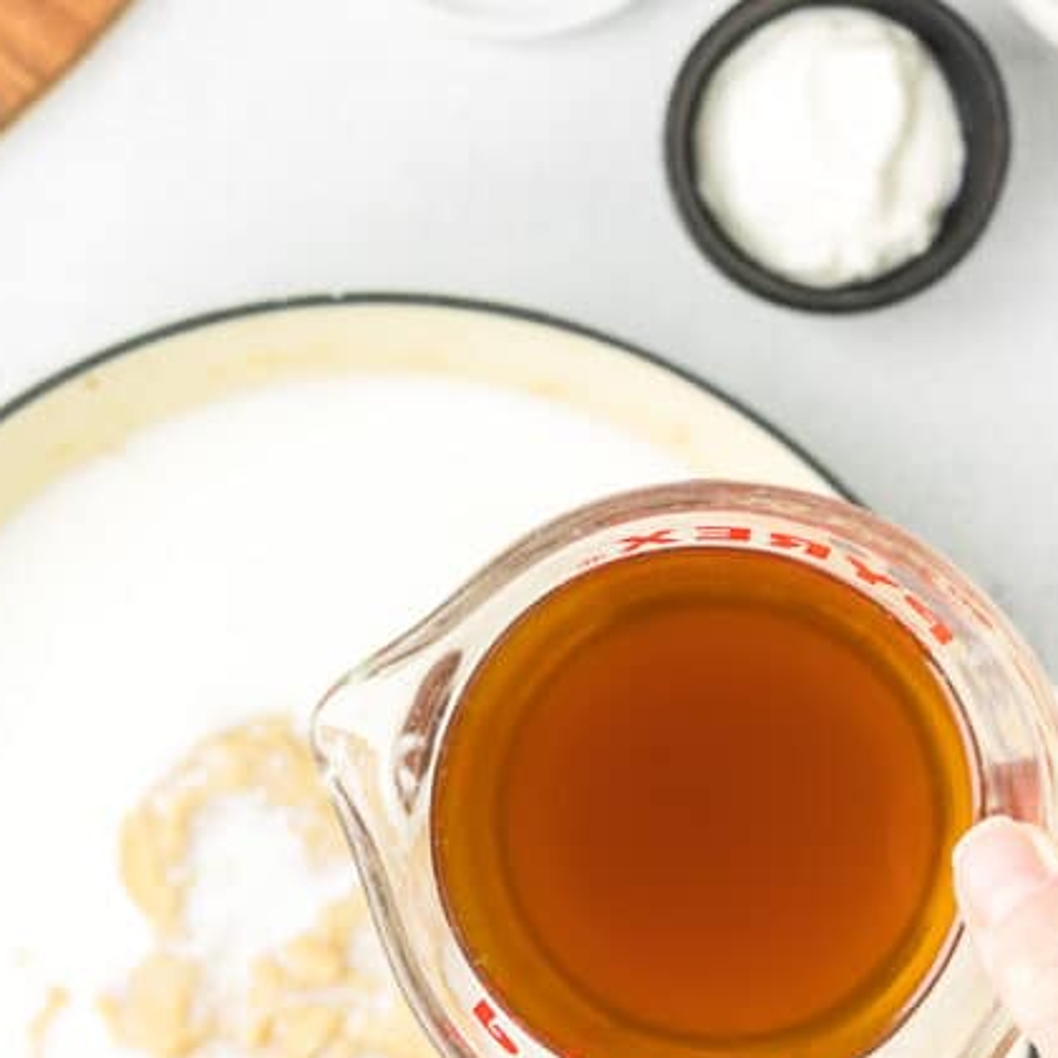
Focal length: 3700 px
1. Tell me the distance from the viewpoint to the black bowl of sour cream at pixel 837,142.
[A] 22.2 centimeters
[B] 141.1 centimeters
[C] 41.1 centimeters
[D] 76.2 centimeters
[D]
